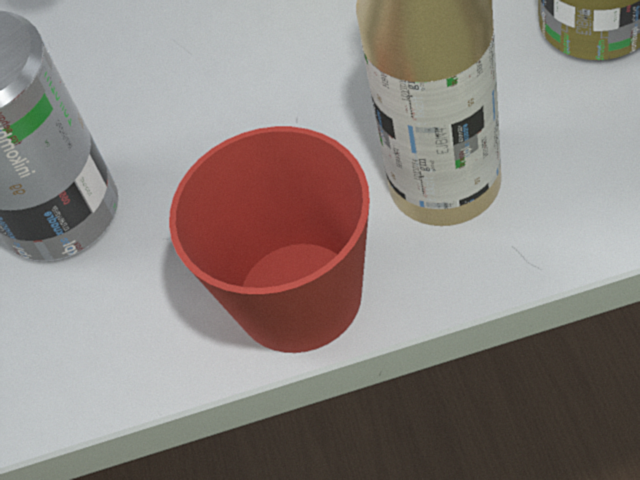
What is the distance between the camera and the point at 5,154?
0.535 meters

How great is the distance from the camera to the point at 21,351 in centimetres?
58.4

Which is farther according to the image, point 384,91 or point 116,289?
point 116,289

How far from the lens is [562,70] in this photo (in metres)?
0.627

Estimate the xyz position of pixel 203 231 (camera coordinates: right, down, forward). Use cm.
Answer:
(-5.3, -0.4, 54.3)

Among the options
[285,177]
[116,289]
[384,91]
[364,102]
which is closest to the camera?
[384,91]

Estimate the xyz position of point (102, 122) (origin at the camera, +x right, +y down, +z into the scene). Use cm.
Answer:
(-12.1, -6.5, 65.9)

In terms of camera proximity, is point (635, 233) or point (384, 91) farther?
point (635, 233)

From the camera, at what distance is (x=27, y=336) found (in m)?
0.588

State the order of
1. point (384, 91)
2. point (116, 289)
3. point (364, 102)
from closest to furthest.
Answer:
1. point (384, 91)
2. point (116, 289)
3. point (364, 102)

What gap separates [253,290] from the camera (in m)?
0.489

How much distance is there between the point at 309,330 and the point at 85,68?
24.4 centimetres

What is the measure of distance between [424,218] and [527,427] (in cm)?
69.0

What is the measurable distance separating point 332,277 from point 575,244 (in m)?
0.137

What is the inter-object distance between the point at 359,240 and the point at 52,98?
157mm

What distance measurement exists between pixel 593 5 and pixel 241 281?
22.2 centimetres

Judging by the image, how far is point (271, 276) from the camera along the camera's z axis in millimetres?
580

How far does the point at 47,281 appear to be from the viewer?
0.605m

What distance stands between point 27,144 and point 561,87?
27.6 centimetres

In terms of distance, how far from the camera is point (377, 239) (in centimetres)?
58.7

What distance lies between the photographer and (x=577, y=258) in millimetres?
563

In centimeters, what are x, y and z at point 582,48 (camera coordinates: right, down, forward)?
(13.7, -10.0, 61.5)
